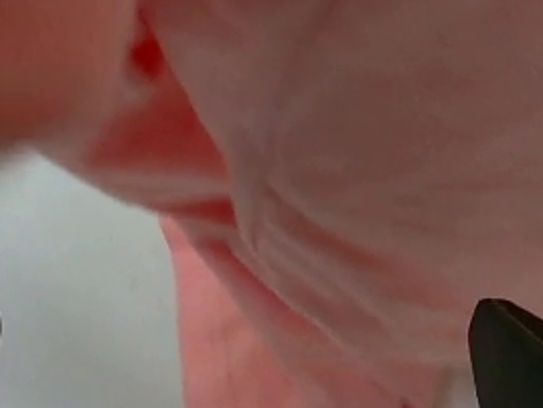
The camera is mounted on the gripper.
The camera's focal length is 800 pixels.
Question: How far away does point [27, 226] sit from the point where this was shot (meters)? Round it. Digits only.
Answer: 0.51

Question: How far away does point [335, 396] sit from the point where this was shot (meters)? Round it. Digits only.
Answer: 0.34

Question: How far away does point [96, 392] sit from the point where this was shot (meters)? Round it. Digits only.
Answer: 0.43

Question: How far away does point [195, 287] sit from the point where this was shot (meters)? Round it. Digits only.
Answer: 0.42

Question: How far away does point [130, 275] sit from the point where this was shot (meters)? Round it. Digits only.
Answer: 0.45

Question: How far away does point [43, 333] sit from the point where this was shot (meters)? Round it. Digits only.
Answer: 0.47

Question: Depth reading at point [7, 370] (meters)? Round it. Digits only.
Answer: 0.47

